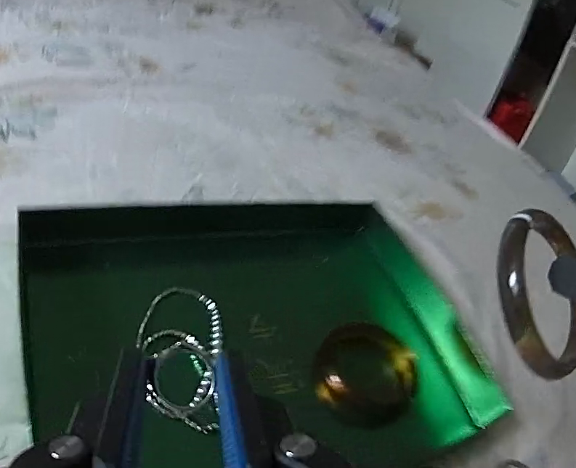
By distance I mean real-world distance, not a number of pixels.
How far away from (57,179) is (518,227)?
0.333 m

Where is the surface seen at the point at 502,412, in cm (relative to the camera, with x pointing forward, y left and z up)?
(27.8, -16.1, -12.3)

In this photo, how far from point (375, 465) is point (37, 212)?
26.8 centimetres

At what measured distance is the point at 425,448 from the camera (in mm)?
266

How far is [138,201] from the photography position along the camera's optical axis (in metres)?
0.347

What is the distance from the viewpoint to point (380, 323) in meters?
0.337

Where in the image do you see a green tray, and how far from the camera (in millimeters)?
[429, 286], 351 millimeters

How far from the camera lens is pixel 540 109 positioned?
1500 millimetres

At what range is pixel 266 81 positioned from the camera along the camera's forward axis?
2.134ft

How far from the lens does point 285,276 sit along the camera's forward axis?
33.6 cm

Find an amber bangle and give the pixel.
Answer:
[367,384]

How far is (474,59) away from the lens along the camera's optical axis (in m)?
1.662

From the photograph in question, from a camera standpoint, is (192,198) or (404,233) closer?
(192,198)

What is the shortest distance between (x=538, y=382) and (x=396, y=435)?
184 mm

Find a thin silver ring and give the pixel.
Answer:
[168,362]

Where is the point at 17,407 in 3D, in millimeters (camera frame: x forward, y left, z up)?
(189, 136, -92)

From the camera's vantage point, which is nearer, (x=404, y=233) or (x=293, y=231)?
(x=293, y=231)

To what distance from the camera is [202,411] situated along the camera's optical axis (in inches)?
9.10

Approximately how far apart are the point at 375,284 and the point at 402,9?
206.4 cm

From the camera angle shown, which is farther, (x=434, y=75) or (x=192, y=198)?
(x=434, y=75)
